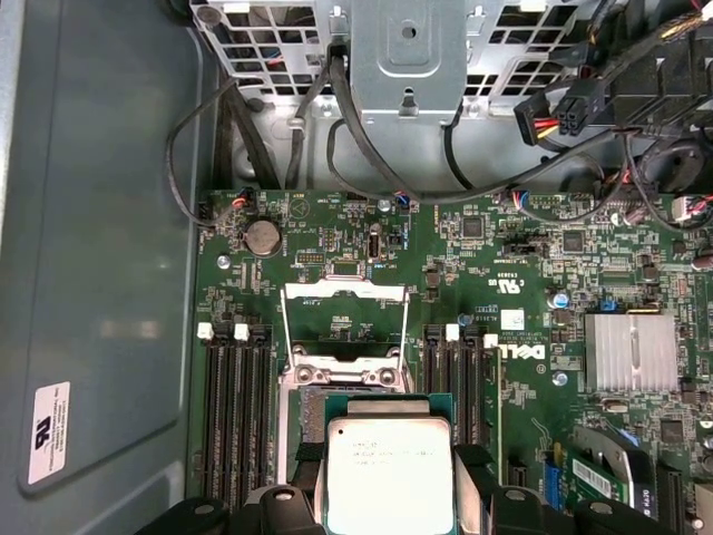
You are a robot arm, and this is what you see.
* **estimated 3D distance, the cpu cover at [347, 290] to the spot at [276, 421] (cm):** 8.5
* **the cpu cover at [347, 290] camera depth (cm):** 25.7
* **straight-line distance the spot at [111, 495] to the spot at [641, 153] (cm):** 31.9
